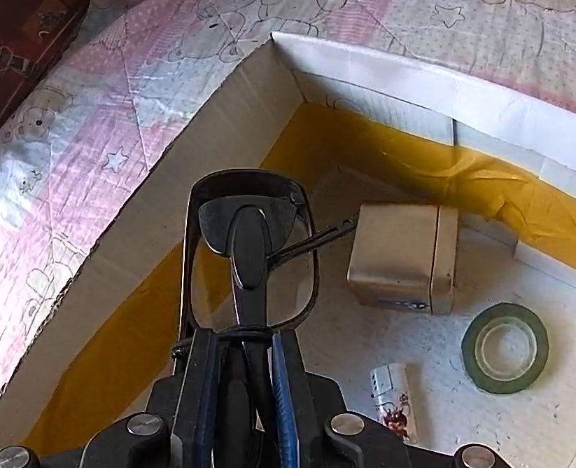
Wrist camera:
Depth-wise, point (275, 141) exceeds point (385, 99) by 4.6 cm.
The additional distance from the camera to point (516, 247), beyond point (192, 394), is 12.4 cm.
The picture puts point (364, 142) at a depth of 22.5 cm.
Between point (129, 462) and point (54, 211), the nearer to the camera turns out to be point (129, 462).
